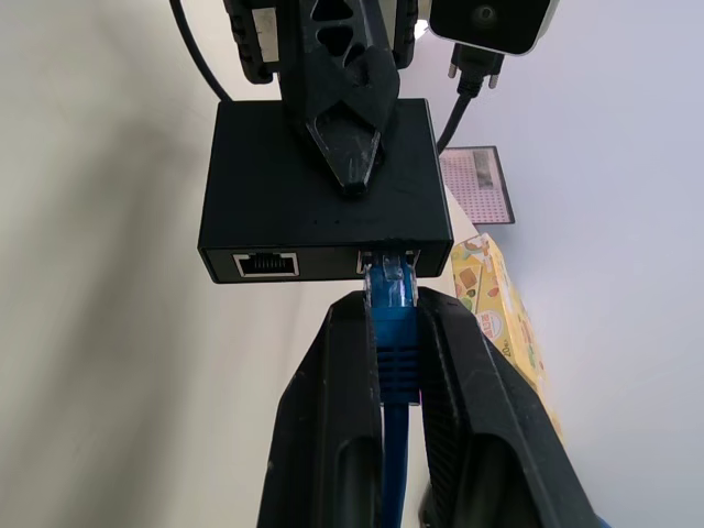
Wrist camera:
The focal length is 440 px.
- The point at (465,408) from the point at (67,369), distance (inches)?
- Close to 7 inches.
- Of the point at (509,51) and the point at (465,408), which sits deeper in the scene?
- My answer is the point at (509,51).
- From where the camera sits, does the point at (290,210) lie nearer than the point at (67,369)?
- yes
